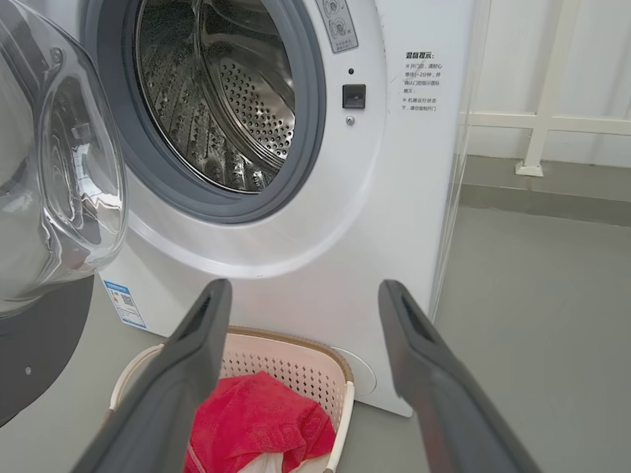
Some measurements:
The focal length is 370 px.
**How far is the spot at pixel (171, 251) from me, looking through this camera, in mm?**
About 567 mm.

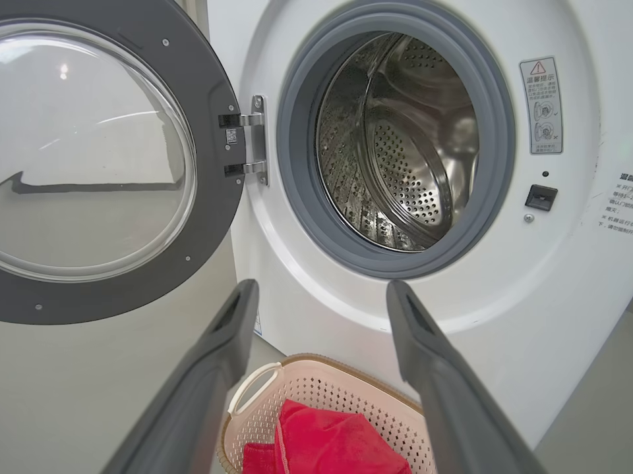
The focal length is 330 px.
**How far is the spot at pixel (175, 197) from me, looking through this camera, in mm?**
About 471 mm.

